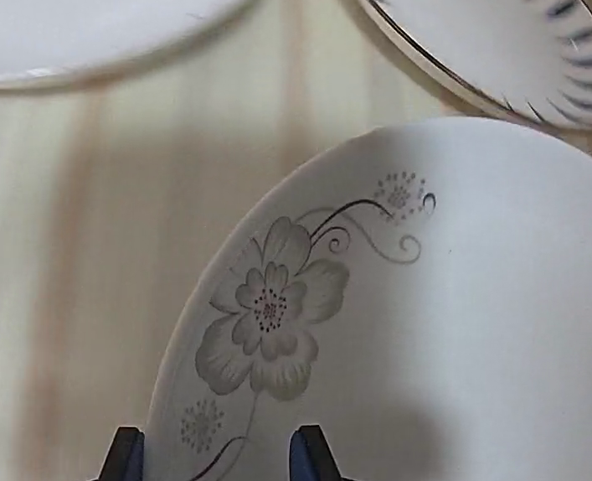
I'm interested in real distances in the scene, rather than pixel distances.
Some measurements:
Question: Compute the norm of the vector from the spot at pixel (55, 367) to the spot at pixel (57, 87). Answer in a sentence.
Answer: The vector from the spot at pixel (55, 367) to the spot at pixel (57, 87) has a length of 10.9 centimeters.

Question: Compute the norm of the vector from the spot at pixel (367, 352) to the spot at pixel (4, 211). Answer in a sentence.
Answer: The vector from the spot at pixel (367, 352) to the spot at pixel (4, 211) has a length of 12.7 centimeters.

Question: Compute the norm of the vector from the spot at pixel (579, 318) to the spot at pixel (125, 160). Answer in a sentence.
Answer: The vector from the spot at pixel (579, 318) to the spot at pixel (125, 160) has a length of 16.4 centimeters.

